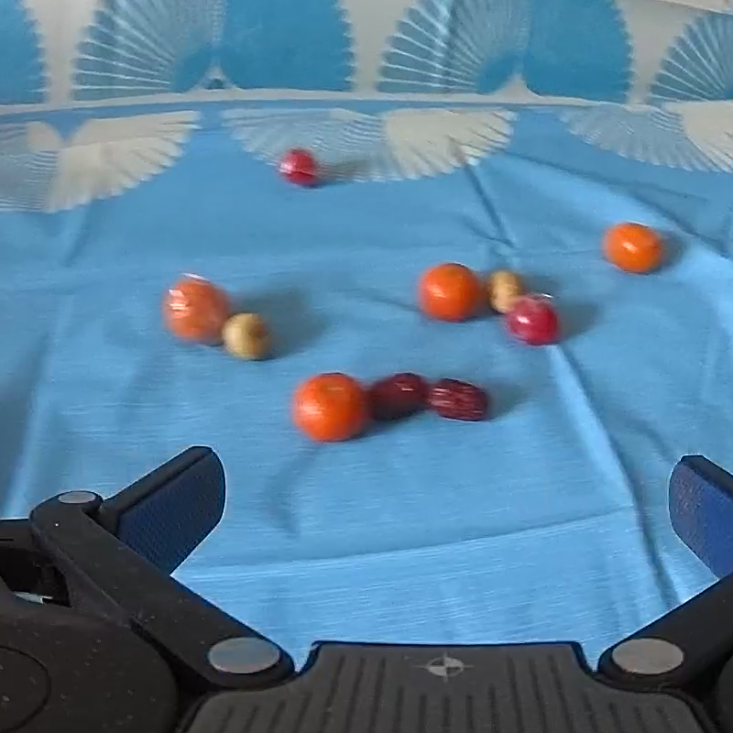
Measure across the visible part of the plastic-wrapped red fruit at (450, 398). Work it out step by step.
True size: about 3.2 cm
Opposite edges: (427, 394), (488, 406)
Size in pixels = sqrt((488 - 427)^2 + (406 - 394)^2) = 62 px
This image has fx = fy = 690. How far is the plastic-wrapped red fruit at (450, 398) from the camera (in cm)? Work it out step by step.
Distance = focal length * true size / size in pixels = 690 * 3.2 / 62 = 35.6 cm
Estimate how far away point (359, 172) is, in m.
0.553
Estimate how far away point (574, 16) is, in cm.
66.0
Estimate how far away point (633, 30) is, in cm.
67.9
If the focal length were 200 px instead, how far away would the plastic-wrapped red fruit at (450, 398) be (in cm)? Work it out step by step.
Distance = focal length * true size / size in pixels = 200 * 3.2 / 62 = 10.3 cm
